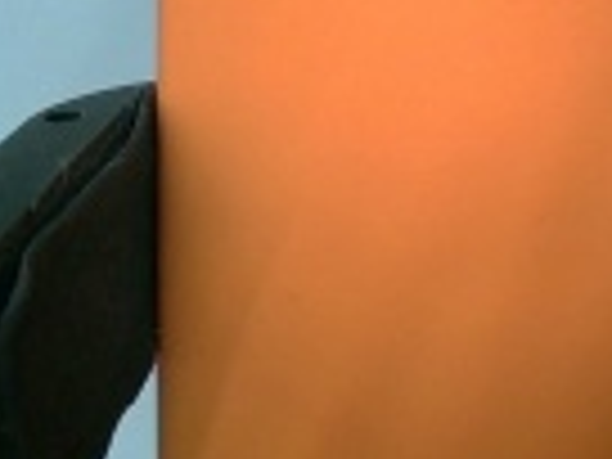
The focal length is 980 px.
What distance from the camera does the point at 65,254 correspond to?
0.074m

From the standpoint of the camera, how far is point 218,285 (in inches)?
3.44

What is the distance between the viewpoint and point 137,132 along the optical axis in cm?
8.5

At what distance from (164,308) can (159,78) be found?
20 millimetres

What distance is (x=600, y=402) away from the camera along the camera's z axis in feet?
0.272

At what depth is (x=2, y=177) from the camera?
0.077 meters

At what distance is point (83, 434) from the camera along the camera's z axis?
80mm

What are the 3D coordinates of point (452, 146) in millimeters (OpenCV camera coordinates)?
(13, -7, 82)

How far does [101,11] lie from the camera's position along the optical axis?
21.9 cm

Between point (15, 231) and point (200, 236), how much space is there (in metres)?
0.020

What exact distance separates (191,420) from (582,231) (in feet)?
0.124

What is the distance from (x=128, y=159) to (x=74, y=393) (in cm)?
1.9

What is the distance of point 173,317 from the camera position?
0.291ft

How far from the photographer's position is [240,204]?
86mm

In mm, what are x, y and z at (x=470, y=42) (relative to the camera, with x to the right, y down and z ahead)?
(14, -16, 82)

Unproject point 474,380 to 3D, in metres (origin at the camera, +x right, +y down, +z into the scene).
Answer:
(0.015, 0.013, 0.084)
